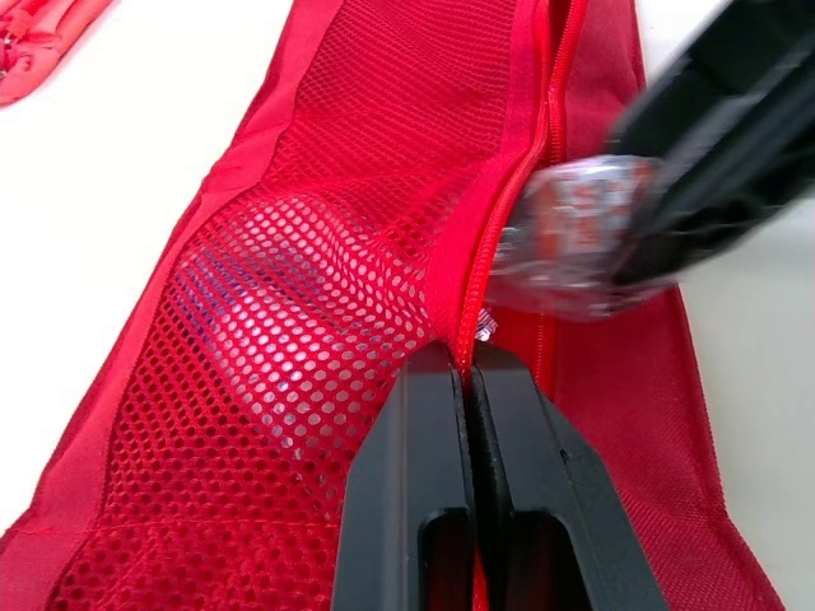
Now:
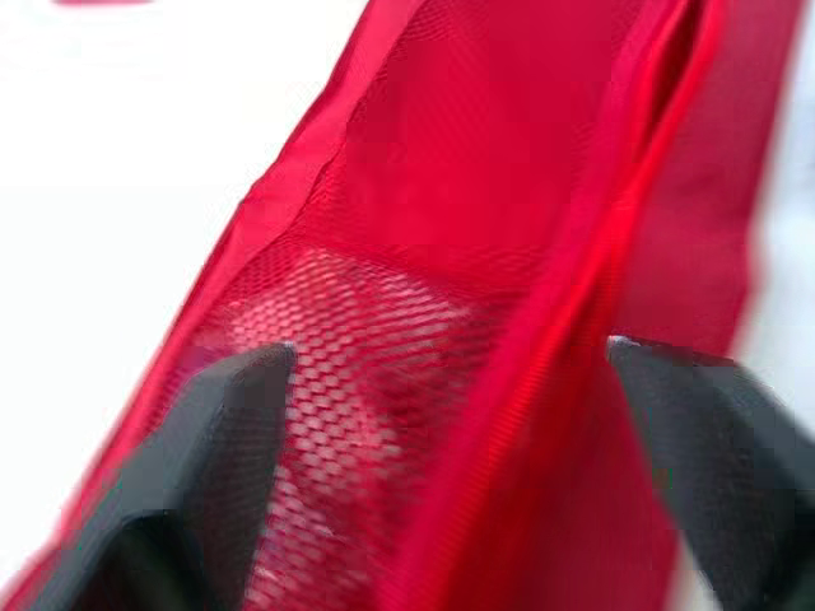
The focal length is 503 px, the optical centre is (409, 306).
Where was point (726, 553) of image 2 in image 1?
on the gripper
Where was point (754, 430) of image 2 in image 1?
on the gripper
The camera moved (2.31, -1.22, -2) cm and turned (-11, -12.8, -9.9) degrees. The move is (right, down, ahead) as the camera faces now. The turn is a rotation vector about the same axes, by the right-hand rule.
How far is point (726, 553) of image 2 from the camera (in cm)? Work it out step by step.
Match in image 1: it moves with the camera, so can't triangulate
Estimated depth ≈ 7.0 cm
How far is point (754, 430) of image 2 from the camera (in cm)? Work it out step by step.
Match in image 1: it moves with the camera, so can't triangulate
Estimated depth ≈ 6.4 cm
